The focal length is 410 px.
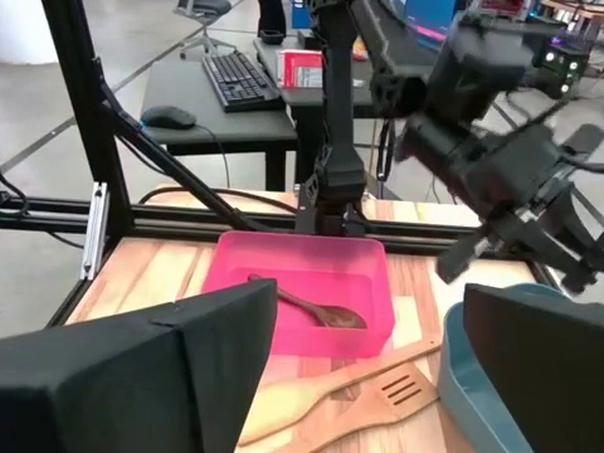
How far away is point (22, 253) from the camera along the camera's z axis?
196.6cm

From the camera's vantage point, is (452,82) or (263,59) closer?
(452,82)

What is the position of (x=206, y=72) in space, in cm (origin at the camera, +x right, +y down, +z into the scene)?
(-28.7, -47.1, 127.7)

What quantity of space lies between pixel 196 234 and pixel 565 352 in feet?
2.303

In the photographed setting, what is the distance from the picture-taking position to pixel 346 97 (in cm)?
61.1

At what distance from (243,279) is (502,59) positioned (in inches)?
19.07

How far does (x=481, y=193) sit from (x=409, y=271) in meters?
0.378

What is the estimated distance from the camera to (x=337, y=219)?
707 millimetres

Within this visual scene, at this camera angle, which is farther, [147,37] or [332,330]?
[147,37]

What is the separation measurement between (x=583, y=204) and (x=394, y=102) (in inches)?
112.70

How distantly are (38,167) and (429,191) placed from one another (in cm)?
240.3

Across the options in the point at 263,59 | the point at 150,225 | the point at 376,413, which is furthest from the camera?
the point at 263,59

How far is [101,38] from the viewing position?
4.598 meters

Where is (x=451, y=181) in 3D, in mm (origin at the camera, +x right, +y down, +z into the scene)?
(133, -40, 354)

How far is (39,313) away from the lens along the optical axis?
1688mm

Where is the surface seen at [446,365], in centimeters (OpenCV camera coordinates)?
(16.2, 15.6, 44.4)

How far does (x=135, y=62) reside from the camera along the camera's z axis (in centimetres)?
401.2

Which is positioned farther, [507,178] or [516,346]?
[507,178]

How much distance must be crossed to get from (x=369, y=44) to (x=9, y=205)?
0.693 meters

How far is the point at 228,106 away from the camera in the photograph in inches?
40.99

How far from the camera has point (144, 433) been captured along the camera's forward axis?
2.02 inches

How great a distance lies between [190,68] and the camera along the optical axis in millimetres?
1319

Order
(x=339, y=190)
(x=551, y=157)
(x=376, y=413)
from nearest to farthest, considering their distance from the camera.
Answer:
(x=551, y=157) < (x=376, y=413) < (x=339, y=190)
